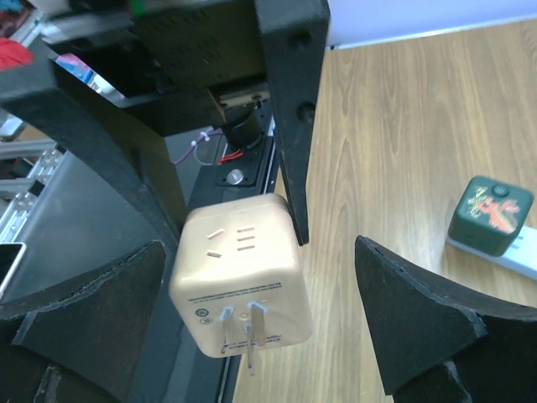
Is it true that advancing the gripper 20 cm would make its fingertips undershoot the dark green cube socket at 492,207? no
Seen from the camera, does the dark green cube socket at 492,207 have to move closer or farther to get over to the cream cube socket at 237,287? closer
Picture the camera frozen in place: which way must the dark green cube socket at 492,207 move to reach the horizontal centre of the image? left
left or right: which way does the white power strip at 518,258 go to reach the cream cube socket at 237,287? left
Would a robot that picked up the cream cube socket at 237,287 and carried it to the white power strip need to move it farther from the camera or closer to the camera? farther
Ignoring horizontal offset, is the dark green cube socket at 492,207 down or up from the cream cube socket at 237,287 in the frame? up
